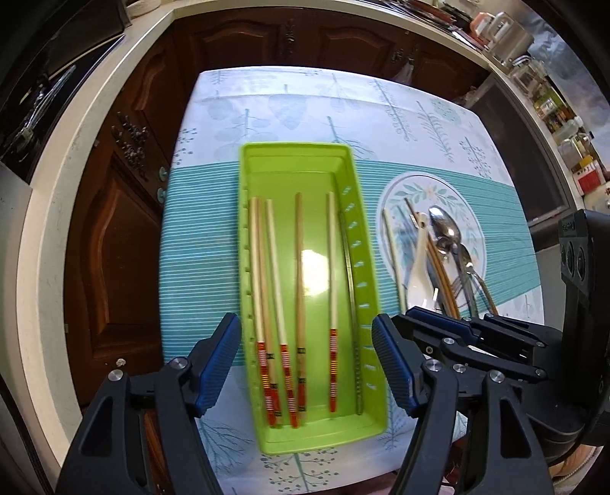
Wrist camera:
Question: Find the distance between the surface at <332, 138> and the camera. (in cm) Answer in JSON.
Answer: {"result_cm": 28.9}

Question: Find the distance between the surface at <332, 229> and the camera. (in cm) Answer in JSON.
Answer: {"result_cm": 24.9}

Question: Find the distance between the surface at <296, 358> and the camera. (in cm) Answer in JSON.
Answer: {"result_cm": 21.3}

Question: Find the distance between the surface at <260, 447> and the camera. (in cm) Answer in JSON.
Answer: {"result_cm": 15.0}

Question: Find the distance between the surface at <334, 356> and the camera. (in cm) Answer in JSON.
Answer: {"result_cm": 21.5}

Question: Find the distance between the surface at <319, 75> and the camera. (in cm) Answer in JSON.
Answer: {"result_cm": 32.9}

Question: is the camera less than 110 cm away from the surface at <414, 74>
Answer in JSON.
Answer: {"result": true}

